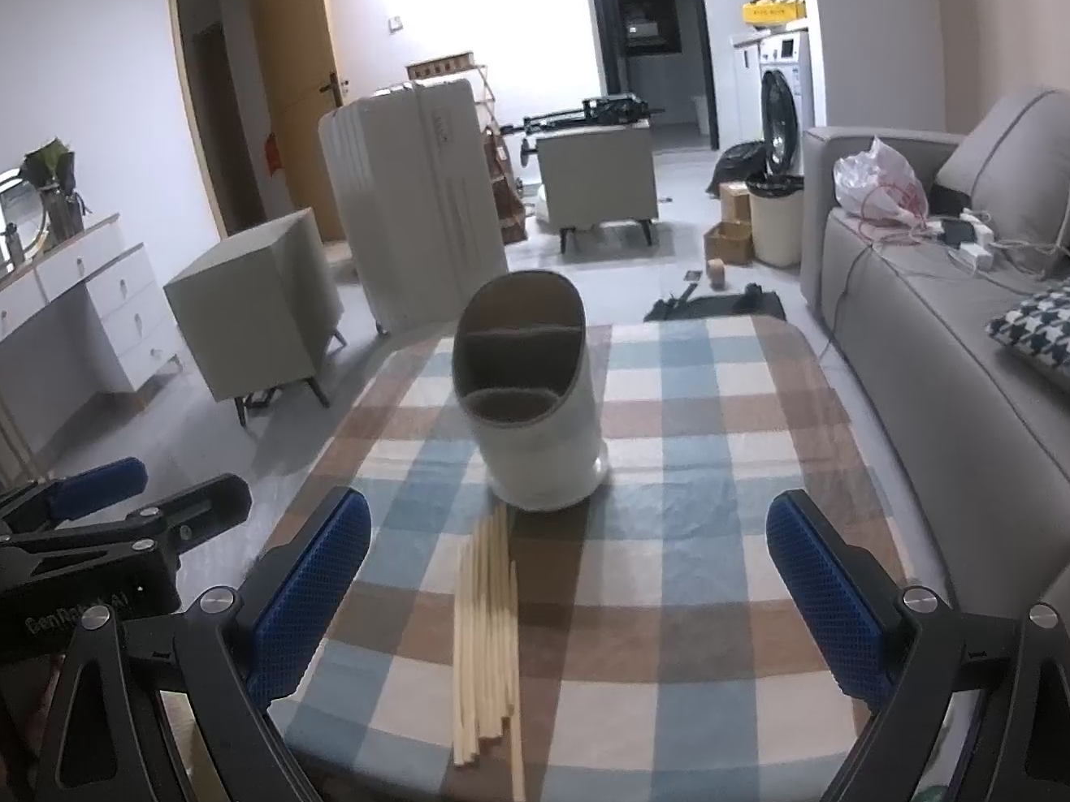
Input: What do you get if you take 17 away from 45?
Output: Taking 17 away from 45 leaves 28.
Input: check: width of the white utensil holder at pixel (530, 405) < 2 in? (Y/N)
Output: N.
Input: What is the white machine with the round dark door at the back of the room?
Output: It is a front-loading washing machine.
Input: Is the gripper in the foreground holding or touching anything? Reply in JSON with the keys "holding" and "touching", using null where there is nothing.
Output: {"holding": null, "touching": null}
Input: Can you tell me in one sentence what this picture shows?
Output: An open gripper with blue pads faces a table with a checked cloth, a white divided holder and a bunch of thin wooden sticks, in a living room with a grey sofa, cabinets and a large suitcase.
